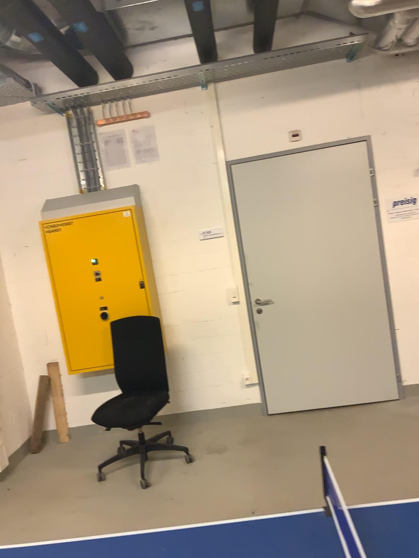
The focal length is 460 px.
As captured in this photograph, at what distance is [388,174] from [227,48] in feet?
5.58

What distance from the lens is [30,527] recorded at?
286 centimetres

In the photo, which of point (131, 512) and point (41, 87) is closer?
point (131, 512)

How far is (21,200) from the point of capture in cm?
411

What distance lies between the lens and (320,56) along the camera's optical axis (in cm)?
356

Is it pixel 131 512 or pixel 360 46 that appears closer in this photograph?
pixel 131 512

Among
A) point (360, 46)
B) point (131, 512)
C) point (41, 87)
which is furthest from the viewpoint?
point (41, 87)

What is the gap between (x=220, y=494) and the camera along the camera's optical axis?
9.61 feet

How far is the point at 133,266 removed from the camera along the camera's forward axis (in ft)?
12.4

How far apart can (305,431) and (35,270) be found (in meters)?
2.70

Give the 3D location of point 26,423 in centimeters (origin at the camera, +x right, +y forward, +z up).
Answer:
(-161, 411, -133)

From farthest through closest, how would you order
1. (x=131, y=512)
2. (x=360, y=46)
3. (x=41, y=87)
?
(x=41, y=87)
(x=360, y=46)
(x=131, y=512)

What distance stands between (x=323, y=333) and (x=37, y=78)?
324cm

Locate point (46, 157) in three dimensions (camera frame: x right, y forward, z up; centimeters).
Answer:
(-143, 407, 102)

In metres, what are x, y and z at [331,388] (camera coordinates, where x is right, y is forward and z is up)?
(1.07, 4.03, -1.00)

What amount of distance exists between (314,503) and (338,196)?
7.73 ft

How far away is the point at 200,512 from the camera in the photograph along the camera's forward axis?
2770mm

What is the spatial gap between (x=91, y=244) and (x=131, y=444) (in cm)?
169

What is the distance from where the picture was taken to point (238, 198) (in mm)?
3953

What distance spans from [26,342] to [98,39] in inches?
103

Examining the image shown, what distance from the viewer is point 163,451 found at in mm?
3637

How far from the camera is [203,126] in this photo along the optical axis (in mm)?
3947

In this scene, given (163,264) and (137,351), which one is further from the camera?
(163,264)
